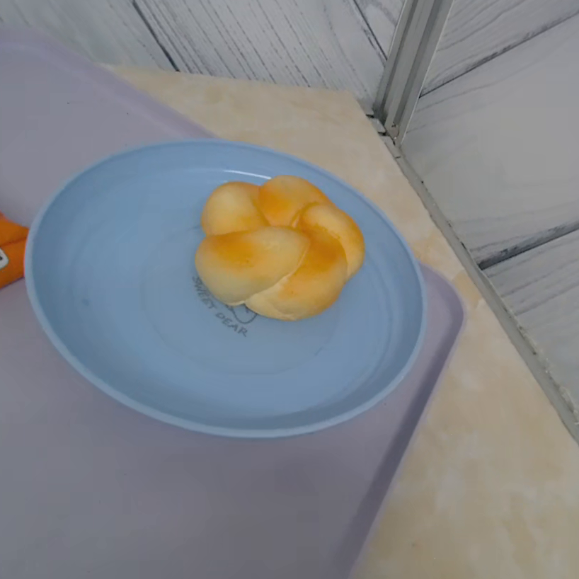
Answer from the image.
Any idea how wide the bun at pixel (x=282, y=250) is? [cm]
8.0 cm.
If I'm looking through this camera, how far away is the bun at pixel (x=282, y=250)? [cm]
22.2 cm.
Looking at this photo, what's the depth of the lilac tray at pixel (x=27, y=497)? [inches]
6.7 in.
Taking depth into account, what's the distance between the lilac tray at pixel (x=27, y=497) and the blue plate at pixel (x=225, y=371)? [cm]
8.3 cm.
